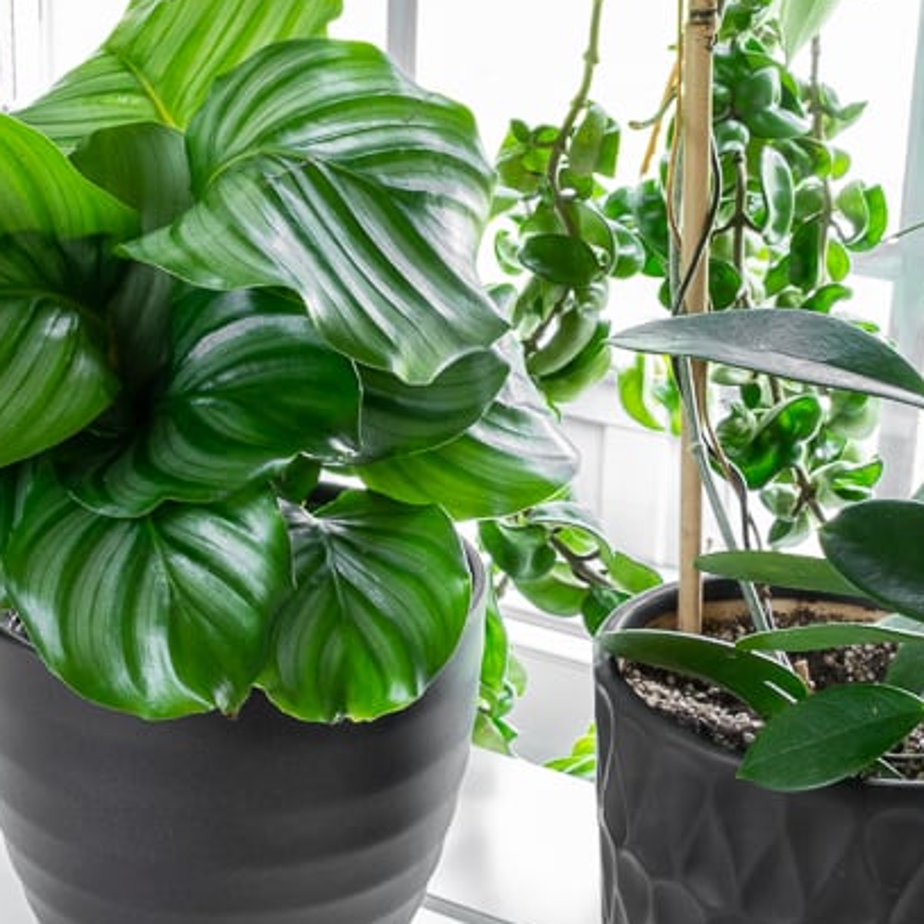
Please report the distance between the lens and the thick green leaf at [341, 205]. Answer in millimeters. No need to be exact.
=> 854 mm.
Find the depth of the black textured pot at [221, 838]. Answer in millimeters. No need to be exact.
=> 949 mm.
